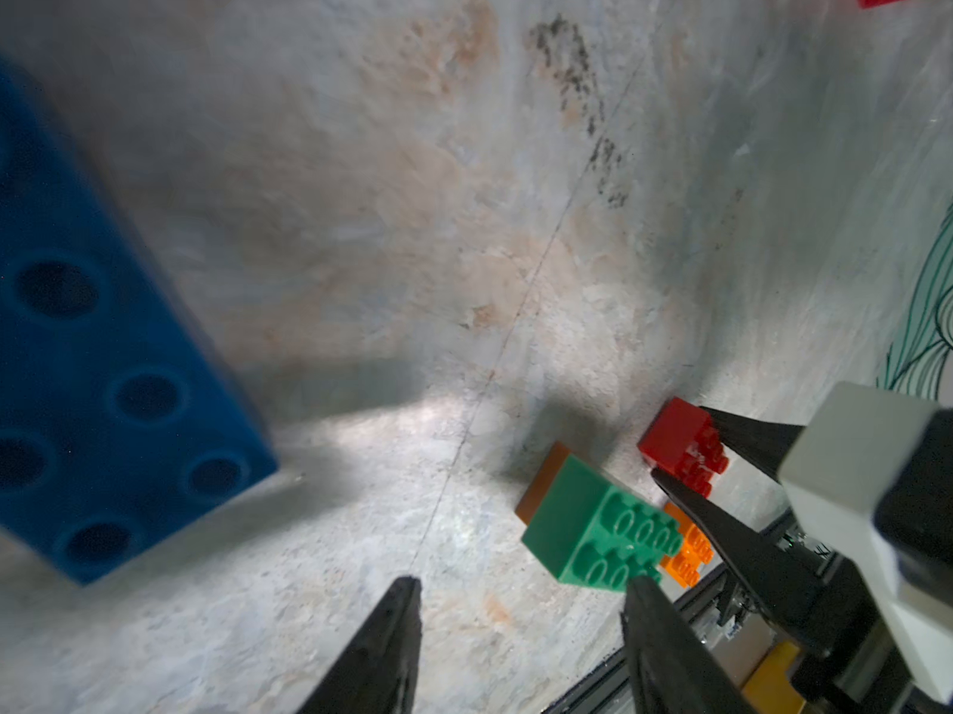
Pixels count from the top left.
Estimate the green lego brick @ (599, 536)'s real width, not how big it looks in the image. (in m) 0.032
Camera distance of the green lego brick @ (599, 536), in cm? 12.8
